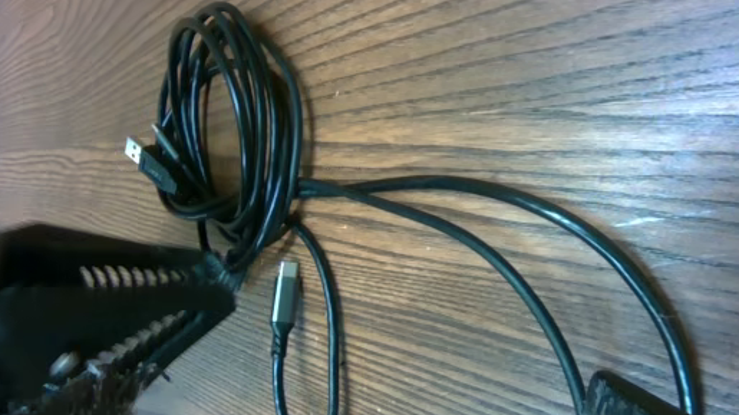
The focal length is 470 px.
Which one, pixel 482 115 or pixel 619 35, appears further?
pixel 482 115

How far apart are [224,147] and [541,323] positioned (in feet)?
0.59

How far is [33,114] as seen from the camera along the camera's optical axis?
1.453ft

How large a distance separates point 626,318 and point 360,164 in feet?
0.35

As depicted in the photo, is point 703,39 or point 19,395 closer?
point 703,39

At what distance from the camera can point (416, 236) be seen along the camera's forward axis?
17.5cm

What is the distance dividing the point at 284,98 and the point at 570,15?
124 mm

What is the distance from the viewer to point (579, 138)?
13.8 centimetres

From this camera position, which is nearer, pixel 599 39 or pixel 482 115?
pixel 599 39

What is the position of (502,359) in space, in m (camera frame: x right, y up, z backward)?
(0.045, -0.051, -0.155)

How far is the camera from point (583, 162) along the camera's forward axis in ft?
0.45

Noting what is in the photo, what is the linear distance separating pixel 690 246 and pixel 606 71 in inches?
2.09

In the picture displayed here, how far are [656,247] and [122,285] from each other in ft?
0.57

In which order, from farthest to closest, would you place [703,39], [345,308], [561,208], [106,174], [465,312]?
[106,174], [345,308], [465,312], [561,208], [703,39]

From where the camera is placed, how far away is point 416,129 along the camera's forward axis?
6.82 inches

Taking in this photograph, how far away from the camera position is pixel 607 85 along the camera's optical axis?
133 millimetres

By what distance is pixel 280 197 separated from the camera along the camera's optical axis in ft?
0.67

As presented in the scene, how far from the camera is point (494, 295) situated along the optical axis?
15.6 centimetres

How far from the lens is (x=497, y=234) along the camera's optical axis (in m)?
0.15

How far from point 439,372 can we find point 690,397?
7.8 cm

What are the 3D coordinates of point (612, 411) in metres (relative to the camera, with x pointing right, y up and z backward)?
(0.044, -0.037, -0.083)

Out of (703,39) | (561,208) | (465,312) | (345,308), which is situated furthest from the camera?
(345,308)

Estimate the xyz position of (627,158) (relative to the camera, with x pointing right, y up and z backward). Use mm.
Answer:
(72, 14, -131)
